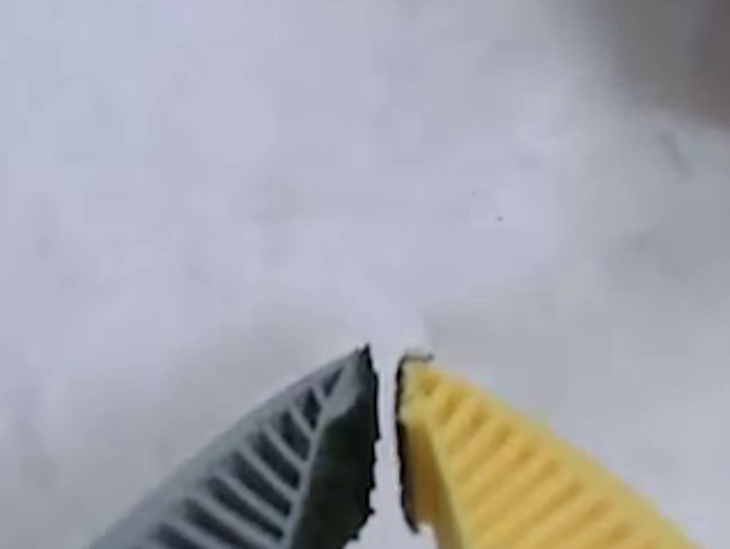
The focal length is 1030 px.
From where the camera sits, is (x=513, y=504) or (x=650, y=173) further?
(x=650, y=173)

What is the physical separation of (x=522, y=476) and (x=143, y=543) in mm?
38

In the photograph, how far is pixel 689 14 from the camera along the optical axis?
0.197m

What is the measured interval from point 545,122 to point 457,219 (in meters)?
0.026

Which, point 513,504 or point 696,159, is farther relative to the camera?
point 696,159

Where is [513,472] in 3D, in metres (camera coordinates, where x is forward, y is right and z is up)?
(0.109, 0.016, -0.021)

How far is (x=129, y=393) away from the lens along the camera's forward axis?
0.187m

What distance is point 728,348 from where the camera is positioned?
6.68 inches

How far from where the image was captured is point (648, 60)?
0.637ft

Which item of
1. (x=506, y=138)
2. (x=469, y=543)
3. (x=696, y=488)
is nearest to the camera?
(x=469, y=543)

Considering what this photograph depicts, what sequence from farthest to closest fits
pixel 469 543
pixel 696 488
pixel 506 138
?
pixel 506 138 → pixel 696 488 → pixel 469 543

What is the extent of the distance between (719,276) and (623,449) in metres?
0.035

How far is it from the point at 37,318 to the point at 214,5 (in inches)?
2.89

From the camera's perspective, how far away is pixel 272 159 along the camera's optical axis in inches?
7.90

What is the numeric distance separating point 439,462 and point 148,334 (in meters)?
0.092

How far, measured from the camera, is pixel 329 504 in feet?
0.362

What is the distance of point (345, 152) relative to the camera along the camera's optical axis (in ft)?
0.650

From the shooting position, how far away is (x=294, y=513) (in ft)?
0.338

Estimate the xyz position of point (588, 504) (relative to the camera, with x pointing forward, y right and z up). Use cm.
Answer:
(10.3, 2.2, -2.3)

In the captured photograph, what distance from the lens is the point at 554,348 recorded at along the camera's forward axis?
0.175m

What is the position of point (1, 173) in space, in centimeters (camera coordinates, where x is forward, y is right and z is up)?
(21.1, -7.1, 2.0)

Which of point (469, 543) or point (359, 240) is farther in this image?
point (359, 240)

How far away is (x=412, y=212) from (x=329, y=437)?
0.266ft
